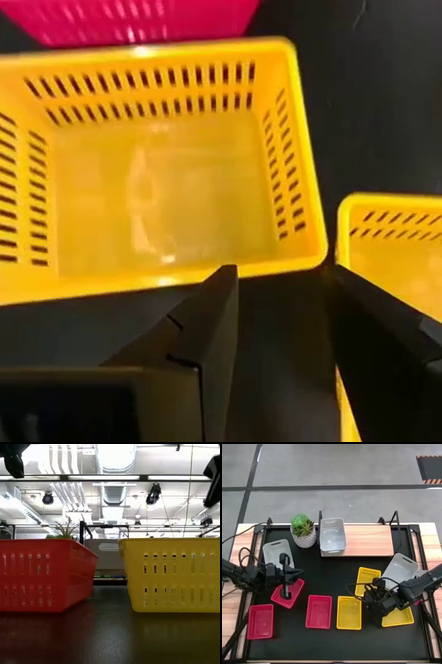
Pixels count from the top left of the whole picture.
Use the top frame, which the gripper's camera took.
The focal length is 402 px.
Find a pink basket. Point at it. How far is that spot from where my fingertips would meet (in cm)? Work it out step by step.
Where the fingertips would meet: pixel (294, 290), depth ~ 10.9 cm
Pink basket: pixel (119, 19), depth ~ 22.0 cm
Forward = object depth - fingertip depth = 22.0 - 10.9 = 11.1 cm
Right of the fingertips ~ -8.6 cm
Down from the fingertips ~ -13.1 cm
Total distance = sqrt(forward**2 + right**2 + down**2) = sqrt(11.1**2 + (-8.6)**2 + (-13.1)**2) = 19.2 cm
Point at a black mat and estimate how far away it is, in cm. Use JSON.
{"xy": [440, 100], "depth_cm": 25.9}
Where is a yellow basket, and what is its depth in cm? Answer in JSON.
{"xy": [139, 166], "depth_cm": 23.6}
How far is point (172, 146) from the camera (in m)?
0.239
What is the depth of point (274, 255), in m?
0.228
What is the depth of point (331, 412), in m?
0.216
